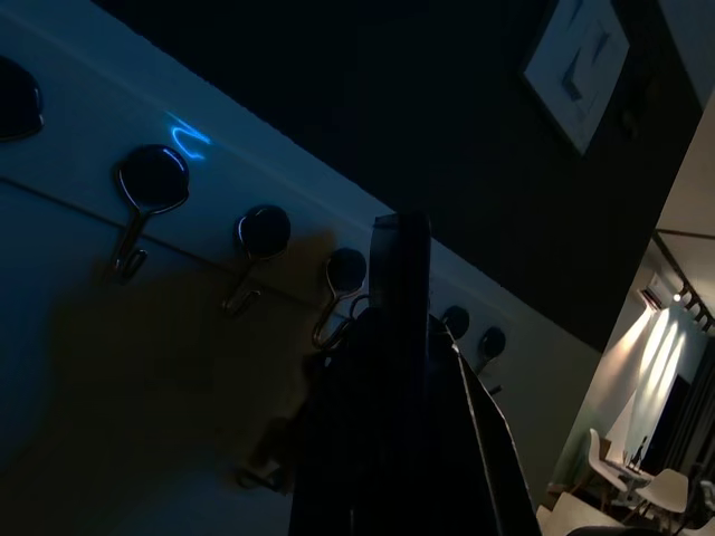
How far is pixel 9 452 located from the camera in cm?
13.6

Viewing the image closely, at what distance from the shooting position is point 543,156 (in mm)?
279

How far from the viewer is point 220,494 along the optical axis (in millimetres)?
182

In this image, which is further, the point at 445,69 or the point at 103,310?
the point at 445,69

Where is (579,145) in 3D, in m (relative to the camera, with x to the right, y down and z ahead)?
(0.147, -0.084, 0.297)

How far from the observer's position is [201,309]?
0.160 meters

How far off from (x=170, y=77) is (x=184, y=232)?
0.049 meters

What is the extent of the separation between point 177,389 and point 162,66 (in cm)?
11.0

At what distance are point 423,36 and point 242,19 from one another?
90 mm

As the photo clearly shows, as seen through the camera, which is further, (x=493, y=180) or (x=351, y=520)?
(x=493, y=180)

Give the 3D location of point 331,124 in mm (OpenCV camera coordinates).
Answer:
(-12, -60, 180)

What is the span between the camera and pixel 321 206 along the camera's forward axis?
0.183 m

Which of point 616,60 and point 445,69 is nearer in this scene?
point 445,69

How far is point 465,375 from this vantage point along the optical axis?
80mm

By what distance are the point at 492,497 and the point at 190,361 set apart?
128 mm

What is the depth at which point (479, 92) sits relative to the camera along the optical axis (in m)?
0.234

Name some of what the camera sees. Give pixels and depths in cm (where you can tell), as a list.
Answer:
- hook (342, 278): 19.3 cm
- tag (400, 262)

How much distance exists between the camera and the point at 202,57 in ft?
0.472
